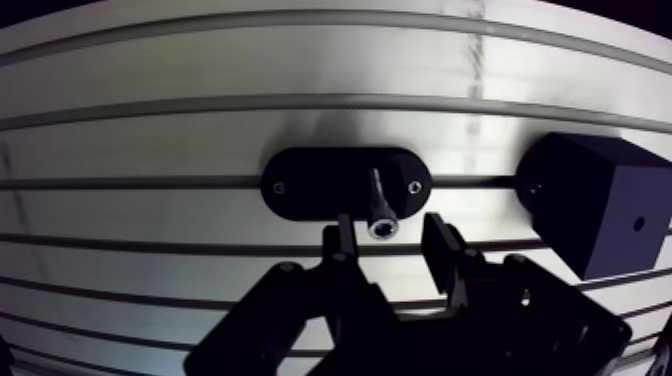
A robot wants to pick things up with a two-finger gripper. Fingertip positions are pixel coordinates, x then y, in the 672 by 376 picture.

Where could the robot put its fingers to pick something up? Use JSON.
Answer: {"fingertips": [[278, 127], [321, 235]]}

